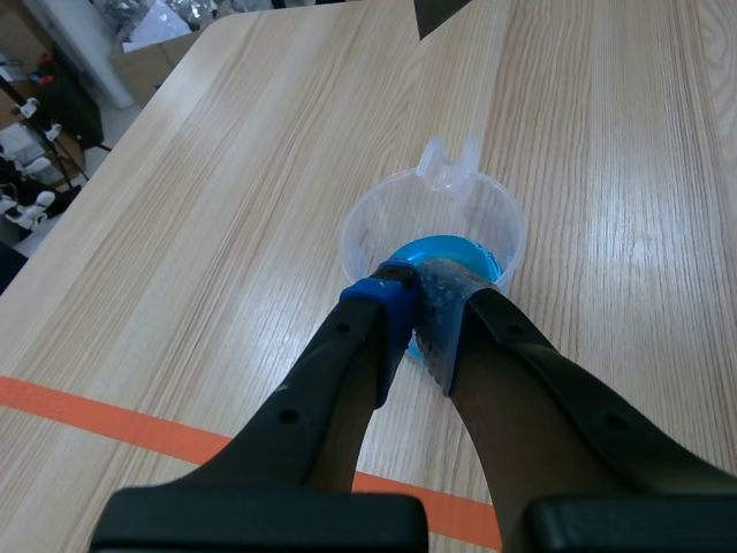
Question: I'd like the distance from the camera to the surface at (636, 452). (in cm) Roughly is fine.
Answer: 6 cm from the camera.

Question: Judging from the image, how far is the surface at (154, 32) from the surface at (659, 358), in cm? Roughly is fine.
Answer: Estimated: 215 cm.

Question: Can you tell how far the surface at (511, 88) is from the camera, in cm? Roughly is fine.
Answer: The surface at (511, 88) sits about 41 cm away.

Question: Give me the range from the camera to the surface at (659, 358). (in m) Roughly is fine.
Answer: That's 0.25 m.

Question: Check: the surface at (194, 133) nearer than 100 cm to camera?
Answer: Yep.

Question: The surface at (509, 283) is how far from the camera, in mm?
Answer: Approximately 298 mm.

